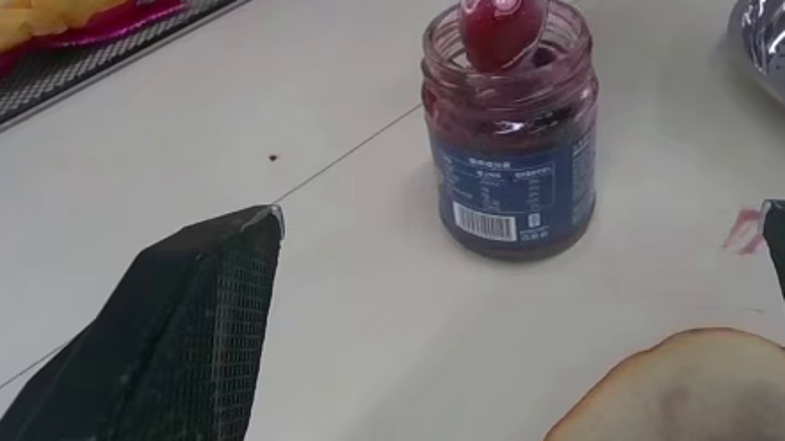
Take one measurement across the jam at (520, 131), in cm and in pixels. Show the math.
True size ≈ 5.3 cm
Edges: (431, 139), (594, 125)
Size in the image = sqrt((594 - 431)^2 + (139 - 125)^2) = 164 px
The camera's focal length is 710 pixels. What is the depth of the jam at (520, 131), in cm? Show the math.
Depth = focal length * true size / size in the image = 710 * 5.3 / 164 = 22.9 cm
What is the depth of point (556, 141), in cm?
21.8
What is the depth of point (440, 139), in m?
0.230
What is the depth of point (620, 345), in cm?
22.8
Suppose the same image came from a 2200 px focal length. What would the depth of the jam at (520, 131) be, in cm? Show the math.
Depth = focal length * true size / size in the image = 2200 * 5.3 / 164 = 71.1 cm
